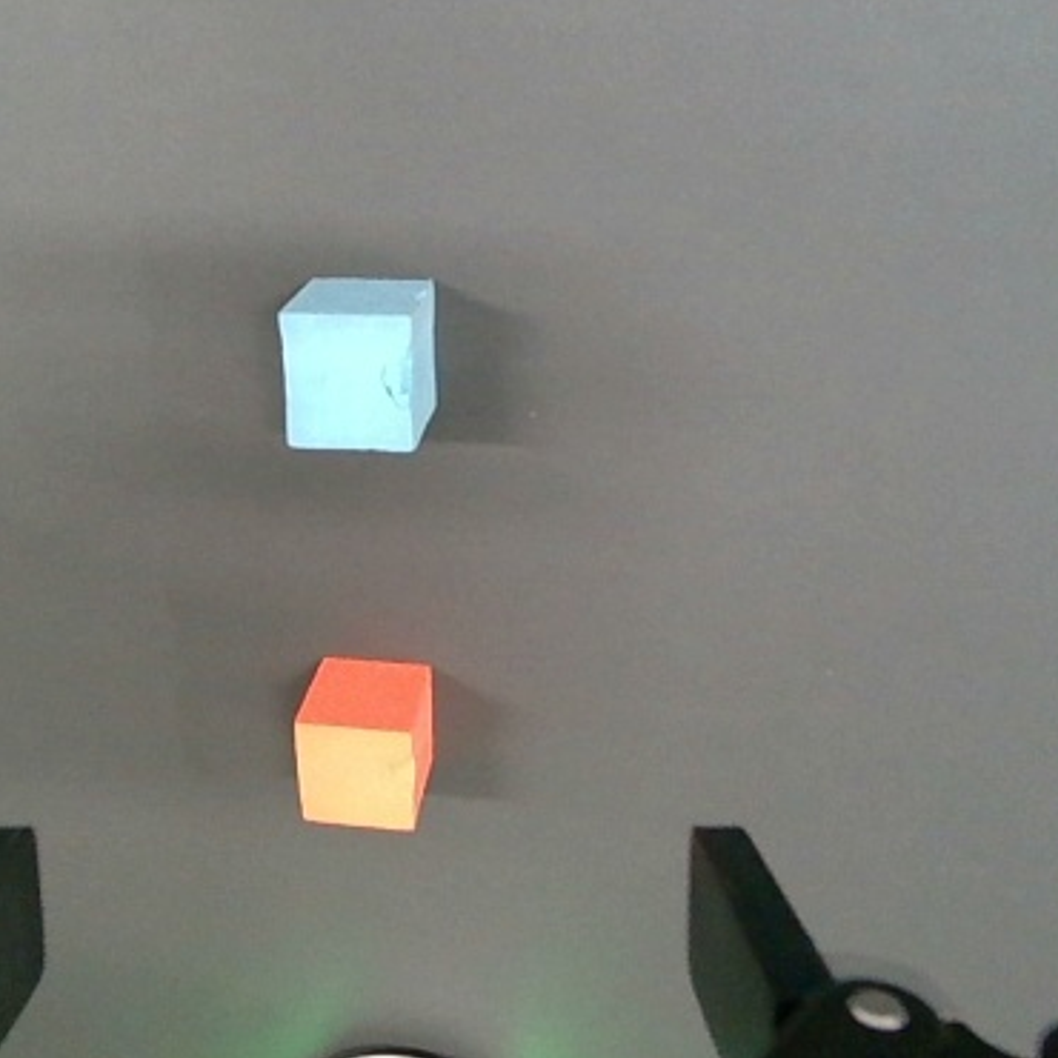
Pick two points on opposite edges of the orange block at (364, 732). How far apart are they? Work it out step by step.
Real span ≈ 8.3 cm
Endpoints: (359, 825), (369, 662)
Span in the image = √((369 - 359)² + (825 - 662)²) = 163 px
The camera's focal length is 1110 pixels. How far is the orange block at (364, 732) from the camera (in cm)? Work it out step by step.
Distance from the camera = focal length · real span / span in the image = 1110 · 8.3 / 163 = 56.5 cm
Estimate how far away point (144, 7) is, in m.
0.48
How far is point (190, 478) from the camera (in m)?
0.57
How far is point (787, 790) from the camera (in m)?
0.59
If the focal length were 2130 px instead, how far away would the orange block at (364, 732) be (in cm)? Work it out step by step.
Distance from the camera = focal length · real span / span in the image = 2130 · 8.3 / 163 = 108.5 cm
